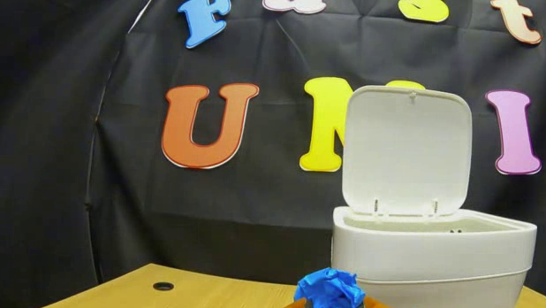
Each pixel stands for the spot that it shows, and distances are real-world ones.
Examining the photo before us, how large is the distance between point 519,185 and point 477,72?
0.421 metres

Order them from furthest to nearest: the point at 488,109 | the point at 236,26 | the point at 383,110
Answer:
the point at 236,26, the point at 488,109, the point at 383,110

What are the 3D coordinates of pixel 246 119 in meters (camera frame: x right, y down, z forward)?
(-0.077, -0.108, 0.784)

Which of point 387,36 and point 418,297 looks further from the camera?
point 387,36

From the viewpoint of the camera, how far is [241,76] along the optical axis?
82.5cm

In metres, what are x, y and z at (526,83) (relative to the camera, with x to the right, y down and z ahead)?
(0.754, -0.285, 0.588)

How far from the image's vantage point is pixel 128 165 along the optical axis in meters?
0.783

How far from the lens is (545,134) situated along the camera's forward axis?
54.0 centimetres

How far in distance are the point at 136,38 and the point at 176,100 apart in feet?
1.196

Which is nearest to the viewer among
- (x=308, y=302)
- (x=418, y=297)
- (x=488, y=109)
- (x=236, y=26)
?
(x=308, y=302)

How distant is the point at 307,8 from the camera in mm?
833

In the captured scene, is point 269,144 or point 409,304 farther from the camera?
point 269,144

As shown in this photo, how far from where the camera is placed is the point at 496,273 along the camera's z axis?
0.144 metres

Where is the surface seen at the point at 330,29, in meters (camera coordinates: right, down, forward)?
(0.157, -0.443, 0.790)

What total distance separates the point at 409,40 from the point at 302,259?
2.617 ft

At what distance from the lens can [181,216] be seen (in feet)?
2.448

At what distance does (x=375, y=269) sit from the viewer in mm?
168

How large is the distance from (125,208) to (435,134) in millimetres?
844

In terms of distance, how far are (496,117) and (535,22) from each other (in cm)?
52.6

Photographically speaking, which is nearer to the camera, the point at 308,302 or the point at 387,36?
the point at 308,302

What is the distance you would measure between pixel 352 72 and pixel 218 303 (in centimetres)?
74.9

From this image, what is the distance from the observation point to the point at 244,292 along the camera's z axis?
58.5cm

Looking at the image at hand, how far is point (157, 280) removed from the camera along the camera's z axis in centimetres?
60.9
